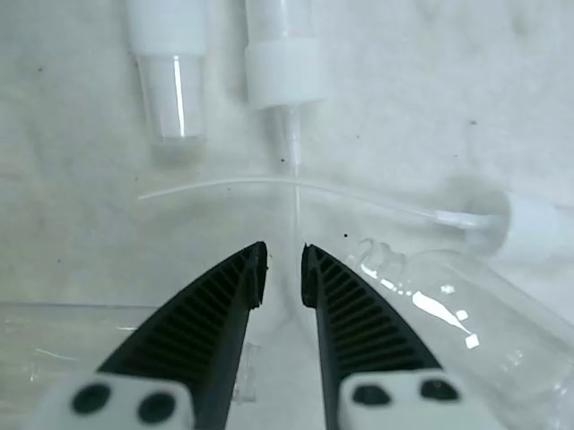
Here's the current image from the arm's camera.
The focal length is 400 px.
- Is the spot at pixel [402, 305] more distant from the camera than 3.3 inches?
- yes
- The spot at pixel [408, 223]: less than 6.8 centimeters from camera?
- no
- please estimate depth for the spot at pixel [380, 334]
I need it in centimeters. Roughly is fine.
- About 9 centimeters.
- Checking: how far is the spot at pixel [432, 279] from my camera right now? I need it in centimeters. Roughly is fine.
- 14 centimeters or so.
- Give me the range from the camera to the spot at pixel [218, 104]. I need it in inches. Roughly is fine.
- Approximately 5 inches.
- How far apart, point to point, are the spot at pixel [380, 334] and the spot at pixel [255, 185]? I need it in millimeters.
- I get 66 millimeters.
